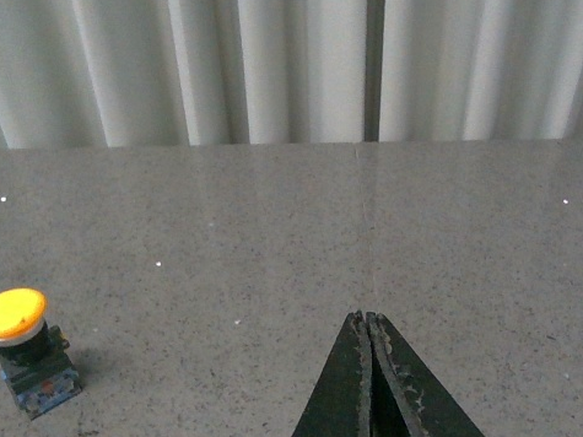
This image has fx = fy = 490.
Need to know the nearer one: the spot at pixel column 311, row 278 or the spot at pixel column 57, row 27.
the spot at pixel column 311, row 278
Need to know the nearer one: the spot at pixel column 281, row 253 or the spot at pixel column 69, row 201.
the spot at pixel column 281, row 253
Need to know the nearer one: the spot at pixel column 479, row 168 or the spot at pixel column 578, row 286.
the spot at pixel column 578, row 286
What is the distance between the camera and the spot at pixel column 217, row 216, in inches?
20.2 inches
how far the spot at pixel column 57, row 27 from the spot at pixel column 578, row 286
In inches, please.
25.6 inches
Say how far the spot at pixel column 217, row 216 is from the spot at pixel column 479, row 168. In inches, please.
12.5 inches
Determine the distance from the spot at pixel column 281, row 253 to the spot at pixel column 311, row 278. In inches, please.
1.8 inches
